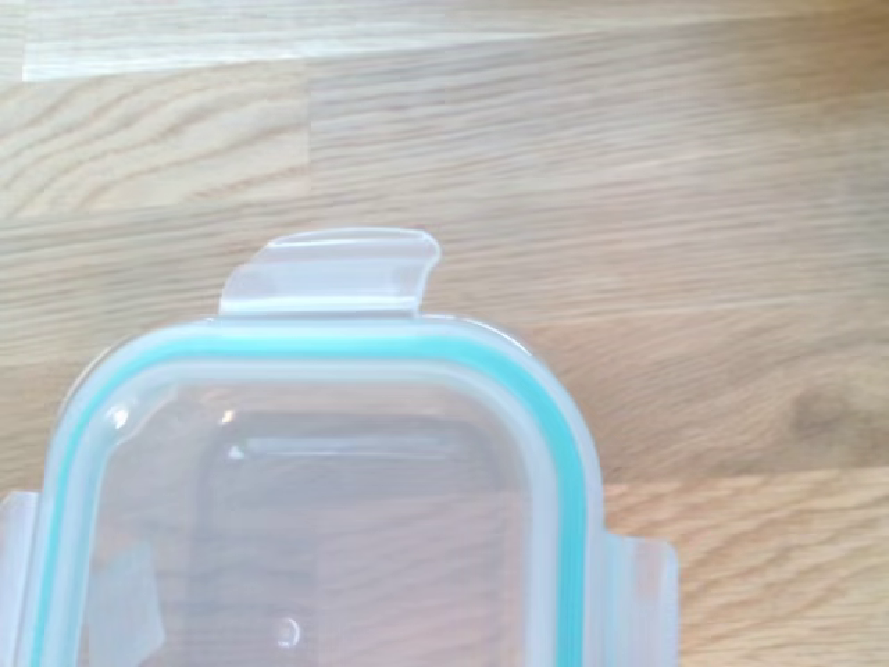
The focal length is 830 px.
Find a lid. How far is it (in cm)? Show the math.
Position in the image: (328, 475)
Opposite edges: (50, 448), (592, 448)
Size in pixels = 592 − 50 = 542 px
Physical size ≈ 16.5 cm
Depth = focal length × physical size / size in pixels = 830 × 16.5 / 542 = 25.3 cm
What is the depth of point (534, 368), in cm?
25.9
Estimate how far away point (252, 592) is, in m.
0.246
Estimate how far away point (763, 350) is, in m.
0.258
